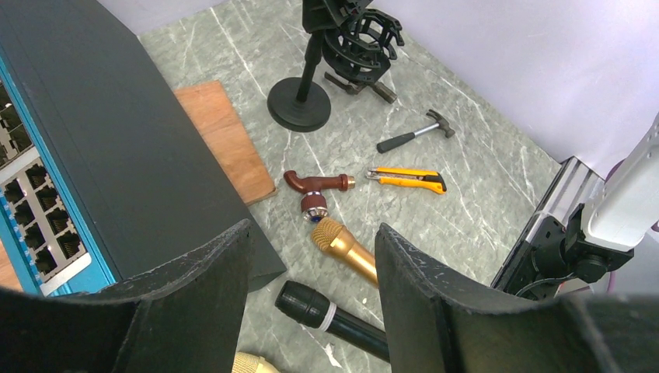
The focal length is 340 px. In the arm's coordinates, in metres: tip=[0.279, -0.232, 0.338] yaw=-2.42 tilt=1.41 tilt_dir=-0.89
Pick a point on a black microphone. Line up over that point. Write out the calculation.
Black microphone: pixel (301, 302)
Spot straight below the gripper: (261, 324)
Error right in the image ≈ 0.042 m
Error up in the image ≈ 0.022 m
Image right, in the arm's axes = (cos(yaw), sin(yaw)) = (cos(-2.42), sin(-2.42)) = (-0.751, -0.661)
Image up, in the arm's axes = (-sin(yaw), cos(yaw)) = (0.661, -0.751)
Move = error right × image right + error up × image up = 0.042 × (-0.751, -0.661) + 0.022 × (0.661, -0.751) = (-0.017, -0.044) m
New position = tip + move = (0.279, -0.232) + (-0.017, -0.044) = (0.262, -0.276) m
Distance to move = √((-0.017)² + (-0.044)²) = 0.047 m
Already lined up (within 0.02 m)? 0.047 ≥ 0.02, so no
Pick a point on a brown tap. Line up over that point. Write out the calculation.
Brown tap: pixel (308, 186)
Spot straight below the gripper: (261, 324)
Error right in the image ≈ 0.045 m
Error up in the image ≈ 0.192 m
Image right, in the arm's axes = (cos(yaw), sin(yaw)) = (cos(-2.42), sin(-2.42)) = (-0.751, -0.661)
Image up, in the arm's axes = (-sin(yaw), cos(yaw)) = (0.661, -0.751)
Move = error right × image right + error up × image up = 0.045 × (-0.751, -0.661) + 0.192 × (0.661, -0.751) = (0.093, -0.174) m
New position = tip + move = (0.279, -0.232) + (0.093, -0.174) = (0.372, -0.406) m
Distance to move = √(0.093² + (-0.174)²) = 0.197 m
Already lined up (within 0.02 m)? 0.197 ≥ 0.02, so no
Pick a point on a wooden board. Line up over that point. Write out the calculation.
Wooden board: pixel (204, 101)
Spot straight below the gripper: (261, 324)
Error right in the image ≈ -0.127 m
Error up in the image ≈ 0.319 m
Image right, in the arm's axes = (cos(yaw), sin(yaw)) = (cos(-2.42), sin(-2.42)) = (-0.751, -0.661)
Image up, in the arm's axes = (-sin(yaw), cos(yaw)) = (0.661, -0.751)
Move = error right × image right + error up × image up = -0.127 × (-0.751, -0.661) + 0.319 × (0.661, -0.751) = (0.306, -0.156) m
New position = tip + move = (0.279, -0.232) + (0.306, -0.156) = (0.585, -0.388) m
Distance to move = √(0.306² + (-0.156)²) = 0.343 m
Already lined up (within 0.02 m)? 0.343 ≥ 0.02, so no
